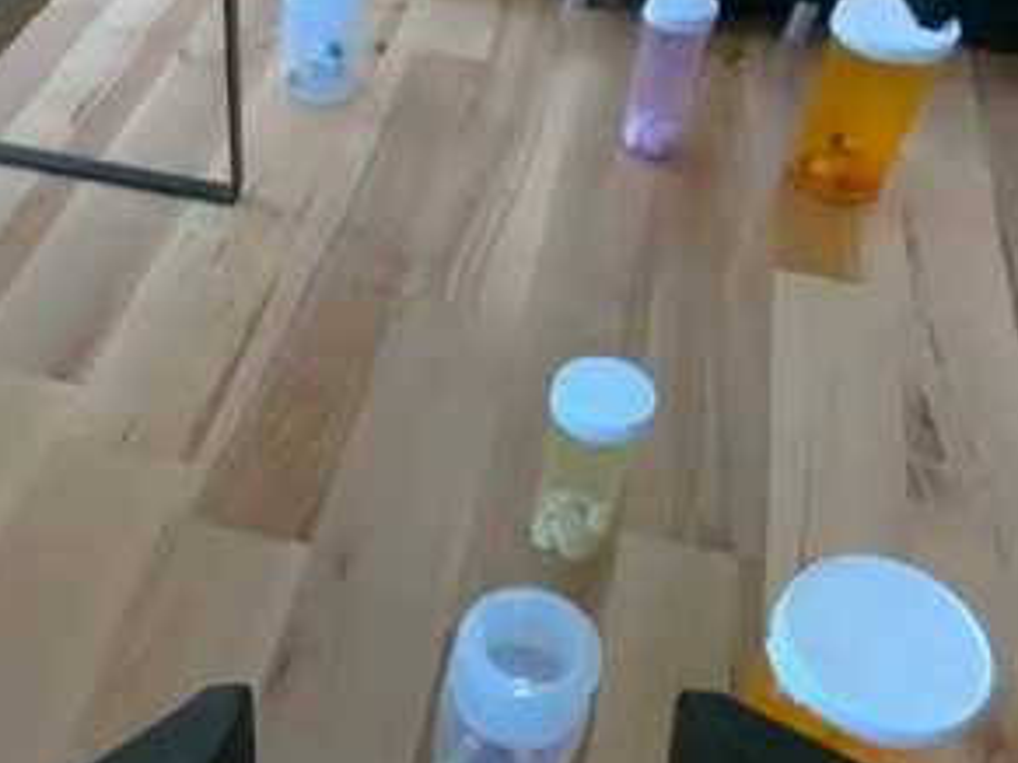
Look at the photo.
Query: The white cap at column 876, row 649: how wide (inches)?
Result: Looks like 1.8 inches.
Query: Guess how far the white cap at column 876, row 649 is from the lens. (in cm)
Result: The depth is 23.8 centimetres.
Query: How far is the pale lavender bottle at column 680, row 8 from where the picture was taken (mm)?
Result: Looks like 428 millimetres.
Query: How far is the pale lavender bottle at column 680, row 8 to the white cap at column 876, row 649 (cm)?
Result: Approximately 29.6 centimetres.
